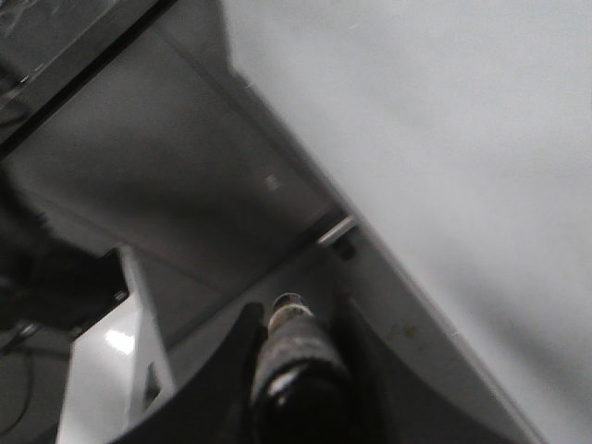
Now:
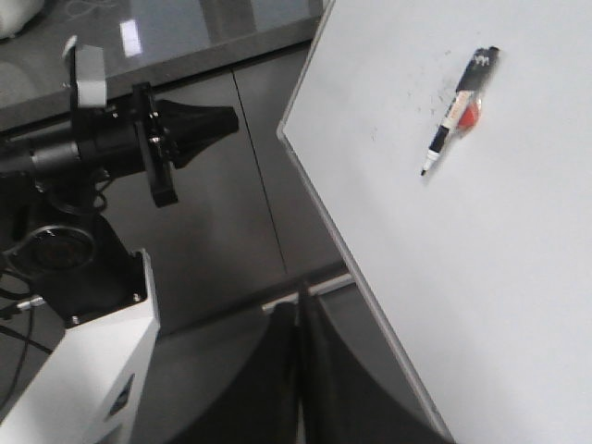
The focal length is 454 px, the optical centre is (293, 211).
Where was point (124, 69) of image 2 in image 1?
[50, 63]
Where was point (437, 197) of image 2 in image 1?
[375, 80]
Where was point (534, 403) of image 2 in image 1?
[532, 310]
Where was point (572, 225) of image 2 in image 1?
[509, 63]
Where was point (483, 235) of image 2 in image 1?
[427, 112]
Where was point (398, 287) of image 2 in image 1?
[376, 199]
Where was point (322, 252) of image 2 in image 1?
hidden
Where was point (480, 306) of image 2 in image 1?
[449, 202]
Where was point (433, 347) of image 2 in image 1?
[424, 260]
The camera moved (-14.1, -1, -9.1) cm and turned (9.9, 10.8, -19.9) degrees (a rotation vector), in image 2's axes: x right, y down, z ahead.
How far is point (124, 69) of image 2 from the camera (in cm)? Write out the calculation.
Same point in image 1: (50, 63)
Lens distortion: small
Without the rotation = (50, 63) rotated by (-9.9, -10.8, 19.9) degrees = (6, 41)
Parallax in x = 6 − 124 = -118 px
Pixels from centre = 6 − 293 = -287 px
Depth = (focal length × move right − pixels from centre × move ahead) / parallax = (454 × (-14.1) − (-287) × (-9.1)) / (-118) = (-6401.4 − 2611.7) / (-118) = -9013.1 / (-118) = 76.4 cm
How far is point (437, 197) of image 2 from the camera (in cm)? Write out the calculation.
Same point in image 1: (375, 80)
Lens distortion: small
Without the rotation = (375, 80) rotated by (-9.9, -10.8, 19.9) degrees = (313, 182)
Parallax in x = 313 − 437 = -124 px
Pixels from centre = 313 − 293 = 20 px
Depth = (focal length × move right − pixels from centre × move ahead) / parallax = (454 × (-14.1) − 20 × (-9.1)) / (-124) = (-6401.4 − (-182)) / (-124) = -6219.4 / (-124) = 50.2 cm
